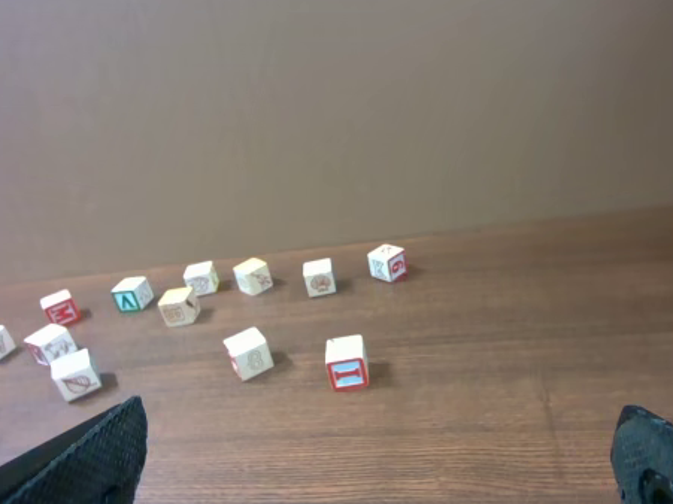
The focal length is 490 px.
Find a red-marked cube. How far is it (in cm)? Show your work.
Position in the image: (346, 358)
Edges: (342, 337), (351, 390)
Span in the image = √((351 − 342)² + (390 − 337)²) = 54 px
Physical span ≈ 4.2 cm
Distance from the camera = focal length × physical span / span in the image = 490 × 4.2 / 54 = 38.1 cm
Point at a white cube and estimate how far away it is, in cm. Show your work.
Position in the image: (246, 348)
Edges: (239, 332), (258, 373)
Span in the image = √((258 − 239)² + (373 − 332)²) = 45 px
Physical span ≈ 3.9 cm
Distance from the camera = focal length × physical span / span in the image = 490 × 3.9 / 45 = 42.5 cm
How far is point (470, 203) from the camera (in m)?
0.615
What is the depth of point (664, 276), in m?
0.455
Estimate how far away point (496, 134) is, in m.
0.577
